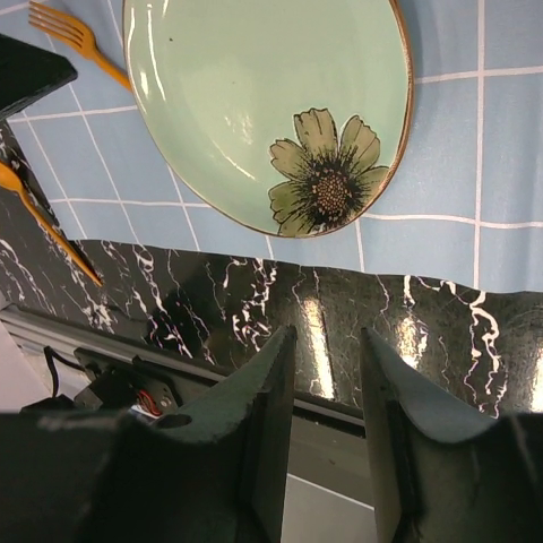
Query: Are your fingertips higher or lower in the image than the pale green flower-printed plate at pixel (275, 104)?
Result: Lower.
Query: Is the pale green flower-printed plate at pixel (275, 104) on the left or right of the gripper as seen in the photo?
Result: left
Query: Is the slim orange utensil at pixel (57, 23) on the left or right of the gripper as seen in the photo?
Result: left
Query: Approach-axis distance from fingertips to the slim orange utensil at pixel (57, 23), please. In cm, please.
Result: 27.4
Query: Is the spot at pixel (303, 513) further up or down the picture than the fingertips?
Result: Down.
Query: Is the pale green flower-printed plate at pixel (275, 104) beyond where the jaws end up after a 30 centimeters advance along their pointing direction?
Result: Nope.
